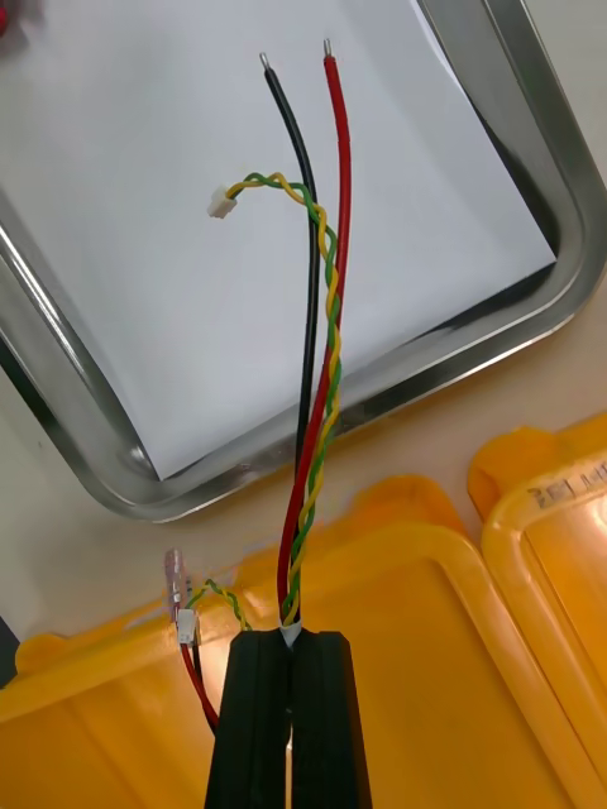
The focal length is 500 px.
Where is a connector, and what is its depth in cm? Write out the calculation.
Pixel: (220, 206)
Endpoints: (209, 215), (227, 197)
Size in pixels = √((227 − 209)² + (215 − 197)²) = 25 px
Actual size ≈ 1.2 cm
Distance = focal length × actual size ÷ size in pixels = 500 × 1.2 ÷ 25 = 24.0 cm
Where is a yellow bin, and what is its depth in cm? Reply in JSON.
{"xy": [445, 689], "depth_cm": 28.1}
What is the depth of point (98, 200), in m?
0.237
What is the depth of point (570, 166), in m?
0.179
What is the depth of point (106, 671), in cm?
23.0
